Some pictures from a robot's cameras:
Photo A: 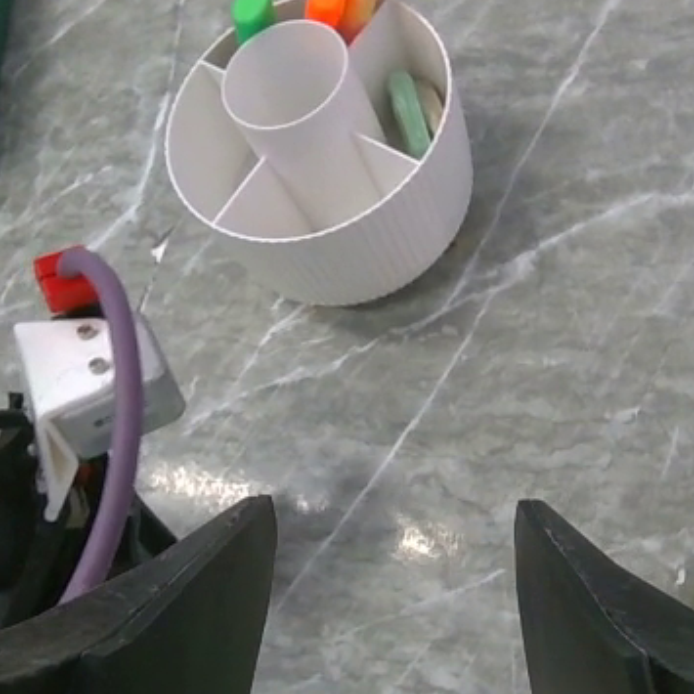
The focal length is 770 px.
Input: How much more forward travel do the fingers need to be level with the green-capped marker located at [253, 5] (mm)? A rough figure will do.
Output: Roughly 299 mm.
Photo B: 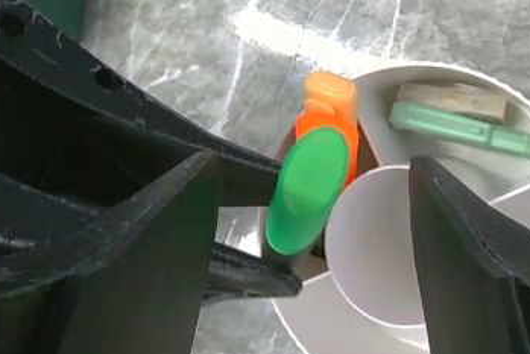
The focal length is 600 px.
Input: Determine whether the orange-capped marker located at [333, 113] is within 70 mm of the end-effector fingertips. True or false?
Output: false
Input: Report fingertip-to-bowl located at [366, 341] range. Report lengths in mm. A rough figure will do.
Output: I estimate 176 mm.
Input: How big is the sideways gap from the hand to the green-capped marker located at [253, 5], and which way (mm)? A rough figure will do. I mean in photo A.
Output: I'd say 75 mm to the left.
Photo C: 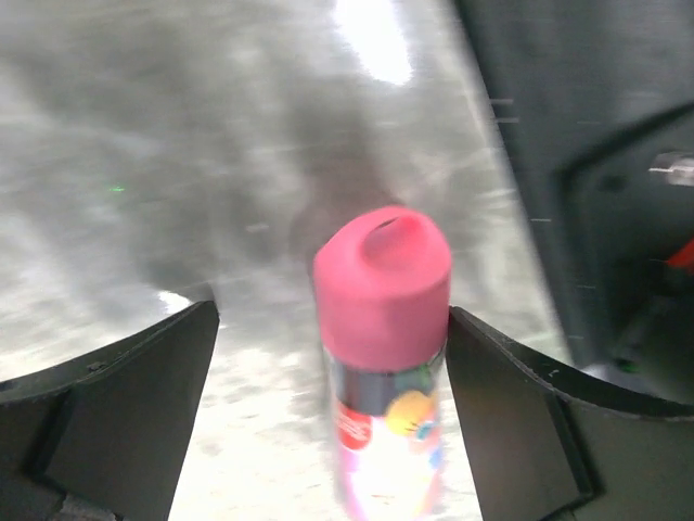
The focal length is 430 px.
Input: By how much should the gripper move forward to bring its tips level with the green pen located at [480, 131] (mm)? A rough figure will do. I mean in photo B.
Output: That'd be 87 mm.
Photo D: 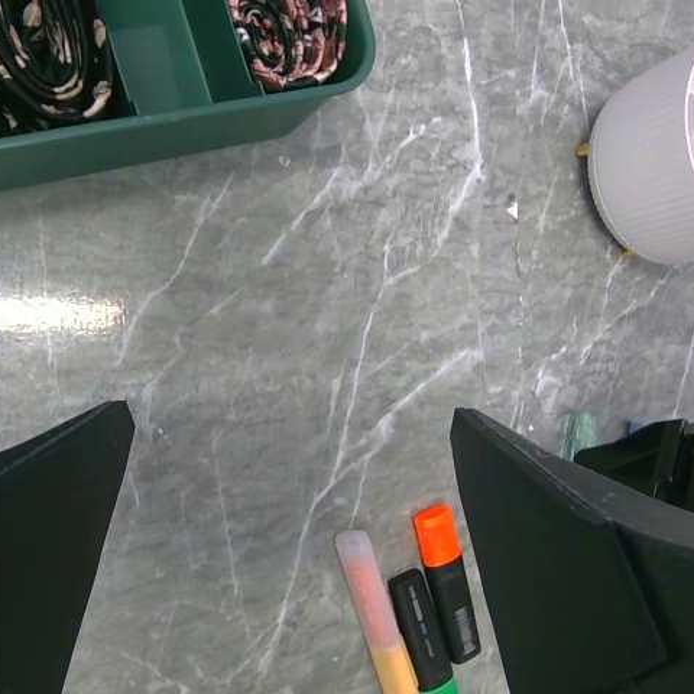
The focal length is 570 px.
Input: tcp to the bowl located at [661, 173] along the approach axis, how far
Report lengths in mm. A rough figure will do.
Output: Still 246 mm.
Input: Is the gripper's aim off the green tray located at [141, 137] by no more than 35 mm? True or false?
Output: false
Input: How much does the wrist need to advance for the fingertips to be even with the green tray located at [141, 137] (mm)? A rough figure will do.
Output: 158 mm more.
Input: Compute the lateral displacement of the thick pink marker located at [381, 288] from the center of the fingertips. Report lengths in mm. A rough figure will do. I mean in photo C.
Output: It's 17 mm to the right.
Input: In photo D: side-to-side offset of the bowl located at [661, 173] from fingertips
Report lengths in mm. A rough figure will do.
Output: My estimate is 233 mm to the right.
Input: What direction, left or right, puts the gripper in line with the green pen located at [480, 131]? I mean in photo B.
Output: Should be right.
